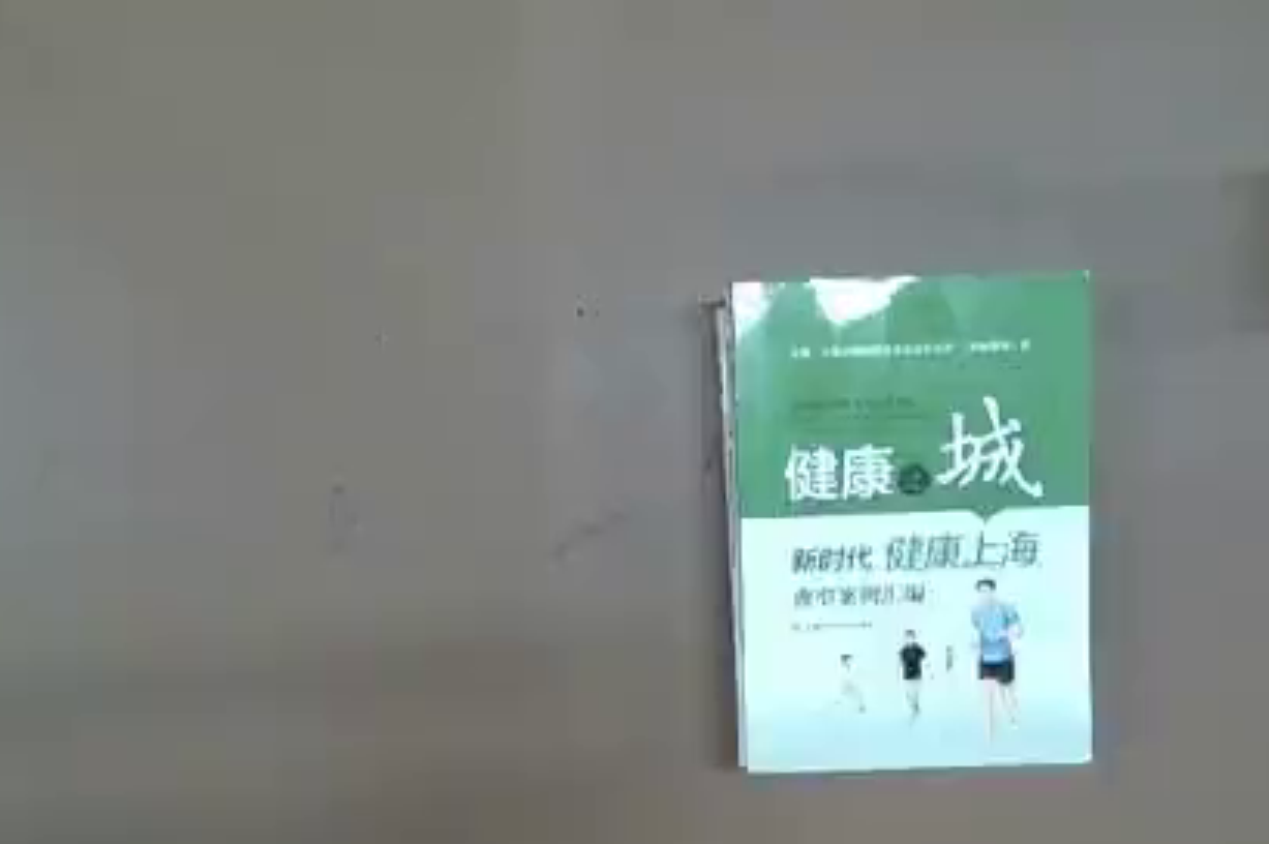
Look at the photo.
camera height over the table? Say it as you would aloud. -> sixty-three centimetres
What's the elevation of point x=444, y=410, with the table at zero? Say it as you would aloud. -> zero centimetres
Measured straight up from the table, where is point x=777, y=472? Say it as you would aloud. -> four centimetres
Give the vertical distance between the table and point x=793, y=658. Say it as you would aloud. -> four centimetres
